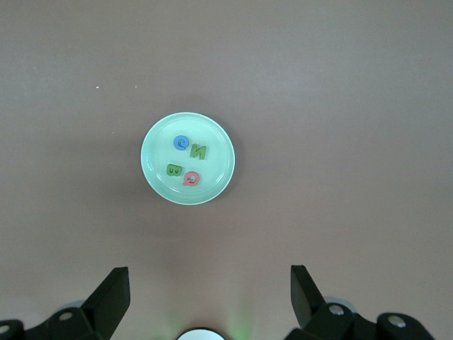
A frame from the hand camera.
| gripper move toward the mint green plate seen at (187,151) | Left: 7.2 centimeters, up: 5.1 centimeters, forward: 43.9 centimeters. |
